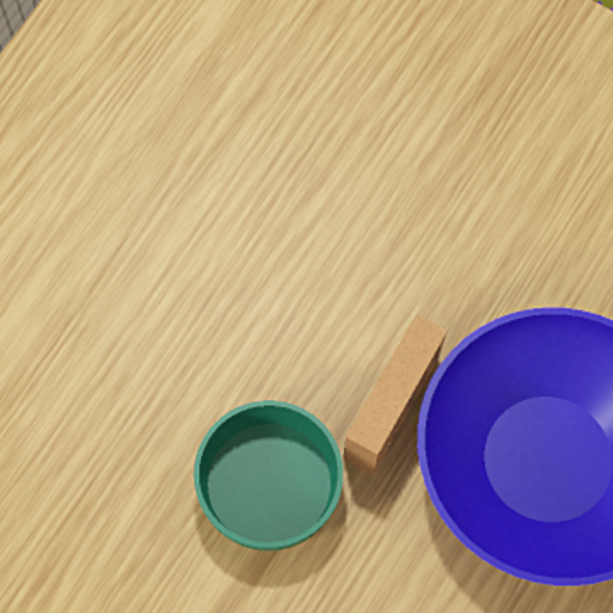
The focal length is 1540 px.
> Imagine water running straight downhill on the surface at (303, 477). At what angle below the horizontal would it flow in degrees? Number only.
0
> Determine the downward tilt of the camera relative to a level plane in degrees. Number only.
72
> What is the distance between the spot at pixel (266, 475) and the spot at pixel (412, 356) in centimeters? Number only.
12.7
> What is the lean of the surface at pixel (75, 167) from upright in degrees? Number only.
90
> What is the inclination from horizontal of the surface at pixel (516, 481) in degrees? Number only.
0
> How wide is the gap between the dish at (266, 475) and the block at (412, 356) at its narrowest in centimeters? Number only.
0.4
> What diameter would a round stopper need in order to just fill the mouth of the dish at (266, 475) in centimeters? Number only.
8.8
